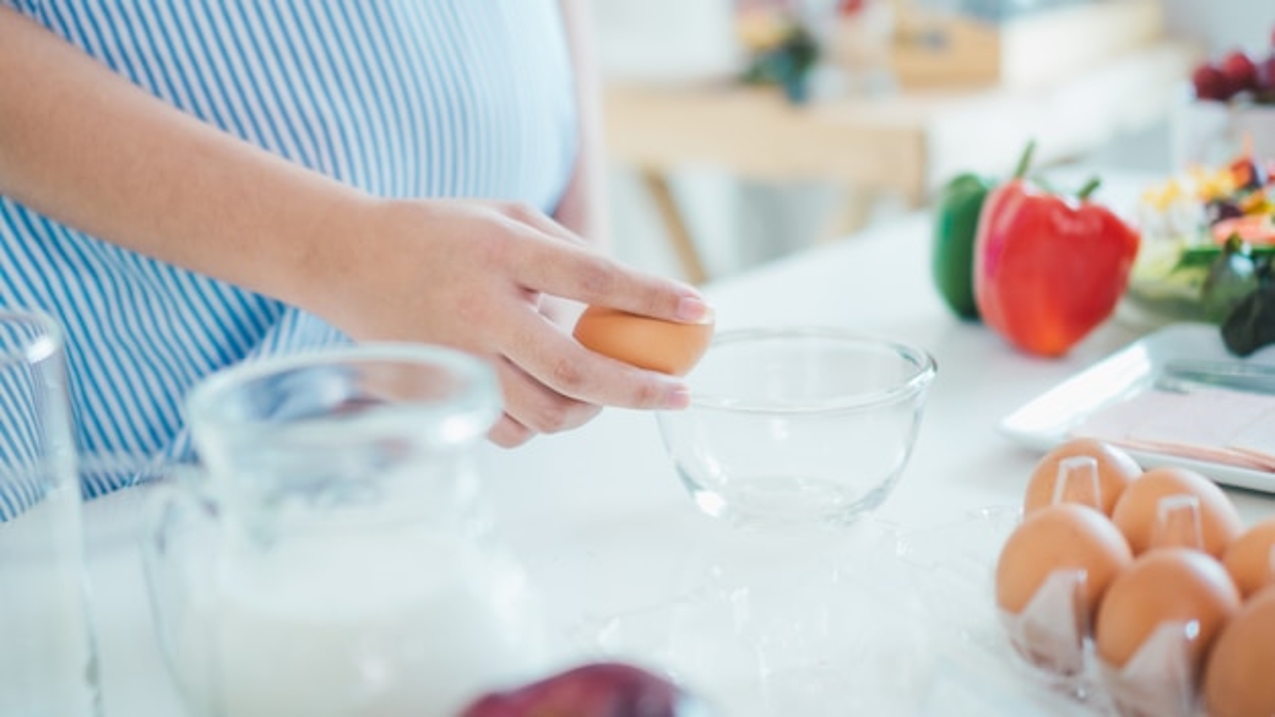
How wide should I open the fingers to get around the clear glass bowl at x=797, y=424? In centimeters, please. About 11.5 centimeters.
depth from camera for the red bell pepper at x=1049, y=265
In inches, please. About 46.2 inches.
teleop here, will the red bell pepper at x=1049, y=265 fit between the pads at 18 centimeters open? Yes.
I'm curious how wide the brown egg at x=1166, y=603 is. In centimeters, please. About 4.6 centimeters.
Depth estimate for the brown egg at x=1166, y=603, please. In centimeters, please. About 76.5 centimeters.
